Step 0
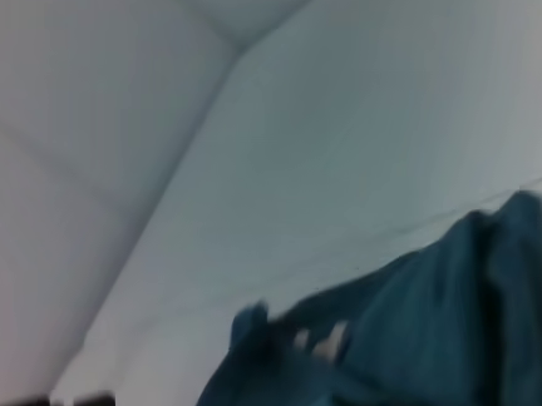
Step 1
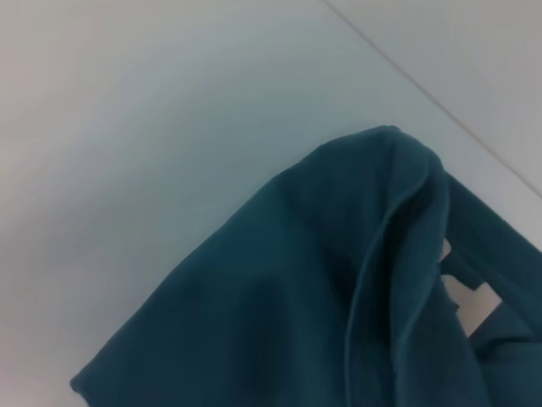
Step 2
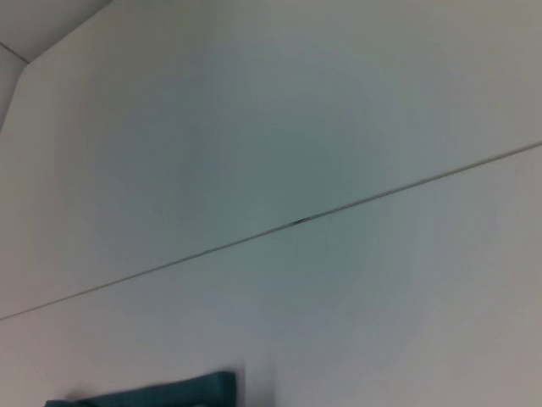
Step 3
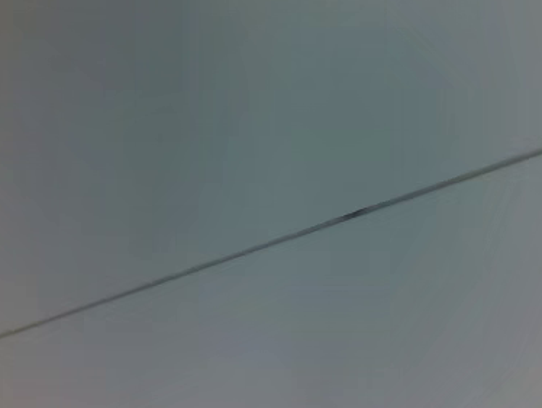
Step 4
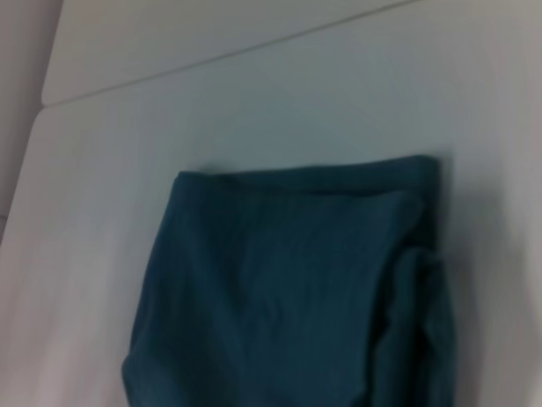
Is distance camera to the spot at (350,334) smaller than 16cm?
Nope.
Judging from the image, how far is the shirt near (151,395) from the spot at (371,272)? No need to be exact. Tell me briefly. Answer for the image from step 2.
Around 23cm, point to point.
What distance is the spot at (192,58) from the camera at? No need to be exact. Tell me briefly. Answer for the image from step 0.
The spot at (192,58) sits about 125cm away.
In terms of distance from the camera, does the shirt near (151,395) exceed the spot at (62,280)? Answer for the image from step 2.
Nope.
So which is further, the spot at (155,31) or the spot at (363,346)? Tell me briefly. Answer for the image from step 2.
Probably the spot at (155,31).
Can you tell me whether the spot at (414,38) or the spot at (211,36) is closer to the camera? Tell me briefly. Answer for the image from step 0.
The spot at (414,38) sits closer.
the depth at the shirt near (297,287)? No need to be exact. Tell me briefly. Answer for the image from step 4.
The depth is 33cm.
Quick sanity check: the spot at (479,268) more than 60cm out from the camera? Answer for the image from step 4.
Nope.
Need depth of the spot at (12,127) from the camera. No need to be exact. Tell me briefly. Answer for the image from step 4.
Approximately 81cm.
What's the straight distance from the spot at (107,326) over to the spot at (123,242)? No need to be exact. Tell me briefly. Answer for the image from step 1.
Close to 5cm.
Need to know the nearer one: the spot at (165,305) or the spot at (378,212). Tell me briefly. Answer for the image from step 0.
The spot at (378,212) is in front.
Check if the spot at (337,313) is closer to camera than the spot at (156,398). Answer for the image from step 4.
Yep.
